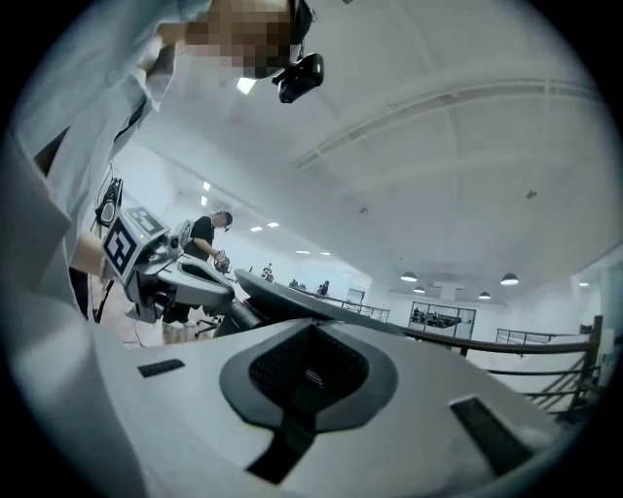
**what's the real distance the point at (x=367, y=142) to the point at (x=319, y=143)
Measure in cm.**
80.1

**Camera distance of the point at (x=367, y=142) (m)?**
2.035

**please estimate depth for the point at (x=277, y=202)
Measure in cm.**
285.4

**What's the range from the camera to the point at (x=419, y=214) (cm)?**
304.1

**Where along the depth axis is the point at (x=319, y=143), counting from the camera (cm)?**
221.6

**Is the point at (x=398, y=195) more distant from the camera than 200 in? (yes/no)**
No.

